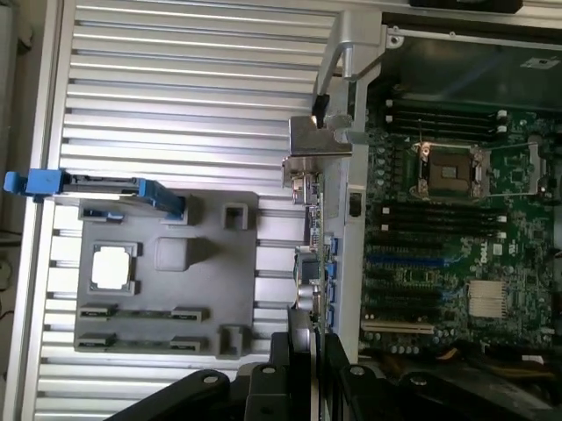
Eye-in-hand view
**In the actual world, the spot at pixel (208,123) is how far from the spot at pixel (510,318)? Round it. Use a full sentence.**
The direct distance between the spot at pixel (208,123) and the spot at pixel (510,318) works out to 18 inches.

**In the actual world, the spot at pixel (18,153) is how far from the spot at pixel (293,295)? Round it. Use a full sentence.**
The direct distance between the spot at pixel (18,153) and the spot at pixel (293,295) works out to 50 inches.

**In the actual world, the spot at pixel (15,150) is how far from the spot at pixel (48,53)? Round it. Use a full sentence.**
The direct distance between the spot at pixel (15,150) and the spot at pixel (48,53) works out to 39 inches.

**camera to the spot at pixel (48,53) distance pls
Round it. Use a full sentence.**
From the viewpoint of this photo, the spot at pixel (48,53) is 18 inches away.

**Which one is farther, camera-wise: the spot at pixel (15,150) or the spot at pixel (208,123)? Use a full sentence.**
Between the spot at pixel (15,150) and the spot at pixel (208,123), the more distant from the lens is the spot at pixel (15,150).

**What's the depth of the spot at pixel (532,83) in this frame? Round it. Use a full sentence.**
The spot at pixel (532,83) lies at roughly 15 inches from the camera.

